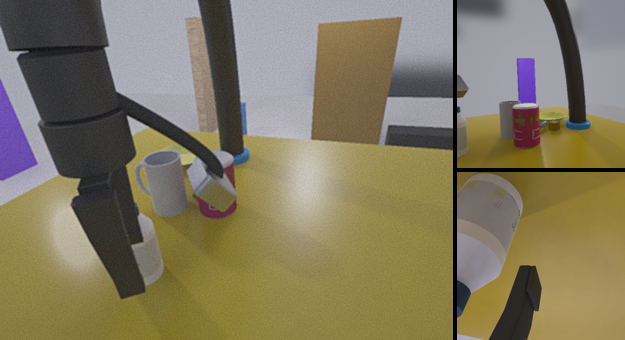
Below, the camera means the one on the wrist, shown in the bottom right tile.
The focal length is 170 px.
Can you tell how far the bottle @ (463,246) is from the camera? A rough figure will do. Tell me briefly.
116 mm, roughly.
For this image, determine the depth of point (470,273). A rough figure will do. Tell me briefly.
It's about 118 mm away.
Estimate depth: point (473,336). A rough figure will do. Tell me briefly.
Close to 514 mm.
Along the viewing direction, how far away is point (542,284)? A rough figure will do. Tell me briefly.
294 mm or so.
How do point (503,278) and point (580,268) compare, which is closer to the camera? Tell me briefly.
Point (580,268), I think.
Let me check the distance from the bottle @ (463,246) to point (488,222). A rough figure will do. Tell me briefly.
My estimate is 25 mm.
If you stretched a string from point (470,273) straight to point (503,278), how long would it be? A rough figure will do. Tell me briefly.
approx 176 mm
